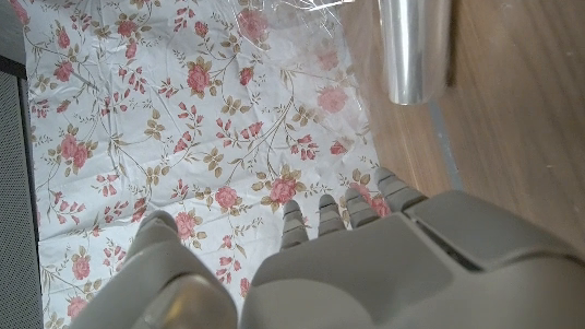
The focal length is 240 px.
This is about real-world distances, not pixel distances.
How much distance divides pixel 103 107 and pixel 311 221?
0.59 meters

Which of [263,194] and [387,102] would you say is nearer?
[387,102]

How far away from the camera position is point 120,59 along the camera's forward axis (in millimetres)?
630

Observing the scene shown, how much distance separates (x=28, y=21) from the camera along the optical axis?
0.71 m

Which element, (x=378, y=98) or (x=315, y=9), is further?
(x=315, y=9)

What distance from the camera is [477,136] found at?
0.600ft

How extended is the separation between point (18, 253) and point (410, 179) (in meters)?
1.60

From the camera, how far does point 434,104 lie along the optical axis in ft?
0.76

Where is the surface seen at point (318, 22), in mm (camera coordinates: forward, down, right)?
(566, -299, 59)

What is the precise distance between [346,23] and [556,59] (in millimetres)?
434

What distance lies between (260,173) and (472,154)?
1.305 ft

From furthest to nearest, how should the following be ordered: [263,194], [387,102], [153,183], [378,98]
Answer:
[153,183] > [263,194] > [378,98] > [387,102]

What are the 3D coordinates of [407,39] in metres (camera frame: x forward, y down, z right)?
(0.179, -0.083, 0.084)

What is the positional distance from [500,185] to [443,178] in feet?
0.25

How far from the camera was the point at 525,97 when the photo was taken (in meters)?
0.14

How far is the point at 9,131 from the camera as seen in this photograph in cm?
116.6

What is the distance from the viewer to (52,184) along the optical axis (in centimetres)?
62.0

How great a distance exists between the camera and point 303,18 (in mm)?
575

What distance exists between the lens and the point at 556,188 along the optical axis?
13.1cm

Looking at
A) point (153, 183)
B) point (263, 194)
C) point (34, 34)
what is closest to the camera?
point (263, 194)

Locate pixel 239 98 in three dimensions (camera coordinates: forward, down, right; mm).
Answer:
(584, -144, -127)

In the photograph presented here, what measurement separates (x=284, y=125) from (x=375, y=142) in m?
0.20

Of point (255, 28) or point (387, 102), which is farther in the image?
point (255, 28)
